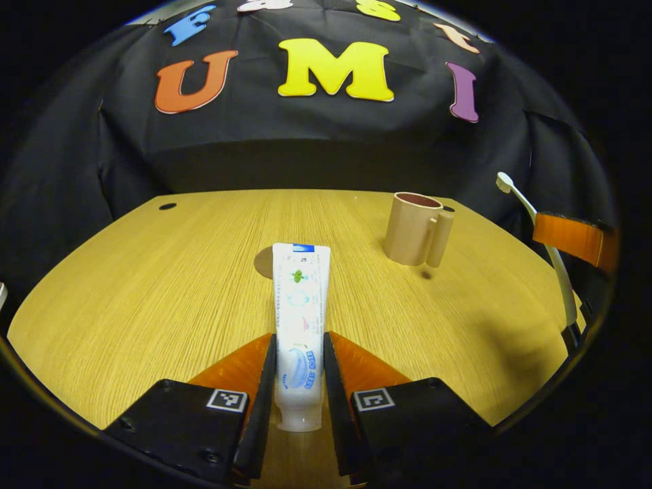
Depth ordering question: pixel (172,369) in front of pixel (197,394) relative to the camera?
nope
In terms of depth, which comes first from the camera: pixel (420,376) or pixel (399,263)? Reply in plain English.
Between pixel (399,263) and pixel (420,376), the nearer to the camera turns out to be pixel (420,376).
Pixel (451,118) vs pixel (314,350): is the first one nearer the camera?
nope
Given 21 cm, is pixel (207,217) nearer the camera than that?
nope
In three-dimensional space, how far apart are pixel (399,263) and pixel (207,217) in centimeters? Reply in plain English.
The distance from pixel (399,263) to pixel (207,217) is 39.7 cm.
